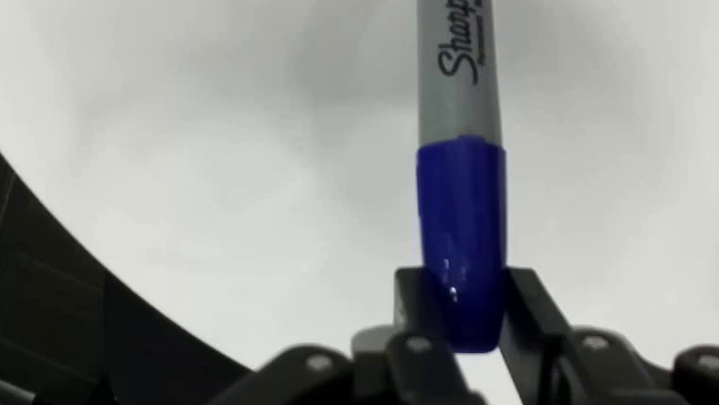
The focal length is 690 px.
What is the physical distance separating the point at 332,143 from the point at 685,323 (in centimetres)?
19.4

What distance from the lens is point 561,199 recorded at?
12.38 inches

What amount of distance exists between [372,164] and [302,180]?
35 mm

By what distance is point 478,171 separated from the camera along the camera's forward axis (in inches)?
6.57

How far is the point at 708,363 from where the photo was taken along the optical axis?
0.120 meters

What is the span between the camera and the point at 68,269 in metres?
1.238

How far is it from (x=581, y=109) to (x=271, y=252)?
0.529 ft

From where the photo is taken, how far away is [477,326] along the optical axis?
159 mm

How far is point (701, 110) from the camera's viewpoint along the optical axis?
287 mm

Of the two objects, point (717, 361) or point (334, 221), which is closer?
point (717, 361)

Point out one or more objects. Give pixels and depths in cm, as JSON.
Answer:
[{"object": "pen", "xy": [460, 100], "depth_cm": 17.4}]

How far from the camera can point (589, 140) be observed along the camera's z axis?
299 mm

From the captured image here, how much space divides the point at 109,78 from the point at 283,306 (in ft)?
0.475

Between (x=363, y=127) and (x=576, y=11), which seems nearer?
(x=576, y=11)

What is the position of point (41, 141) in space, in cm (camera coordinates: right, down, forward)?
(-15.2, -2.9, 32.8)

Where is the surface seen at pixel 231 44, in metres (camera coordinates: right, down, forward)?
(-0.054, -0.066, 0.292)

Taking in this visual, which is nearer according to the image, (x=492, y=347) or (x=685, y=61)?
(x=492, y=347)

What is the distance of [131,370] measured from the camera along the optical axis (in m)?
0.776
